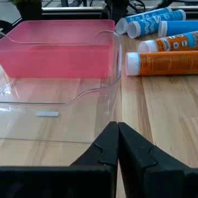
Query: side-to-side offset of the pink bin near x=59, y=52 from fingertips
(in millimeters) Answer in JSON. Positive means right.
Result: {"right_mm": -99}
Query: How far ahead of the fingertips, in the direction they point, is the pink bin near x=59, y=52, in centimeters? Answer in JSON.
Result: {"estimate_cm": 26.9}
